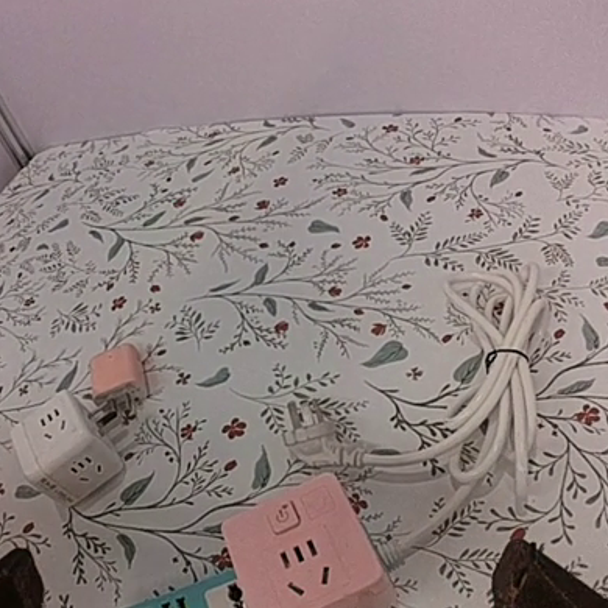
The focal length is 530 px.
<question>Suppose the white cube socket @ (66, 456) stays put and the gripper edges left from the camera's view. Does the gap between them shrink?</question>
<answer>yes</answer>
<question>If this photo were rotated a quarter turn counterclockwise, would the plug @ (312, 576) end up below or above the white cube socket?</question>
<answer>above</answer>
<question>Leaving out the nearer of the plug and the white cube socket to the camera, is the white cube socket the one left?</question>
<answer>yes</answer>
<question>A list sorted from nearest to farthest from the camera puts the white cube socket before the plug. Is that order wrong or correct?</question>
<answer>wrong</answer>
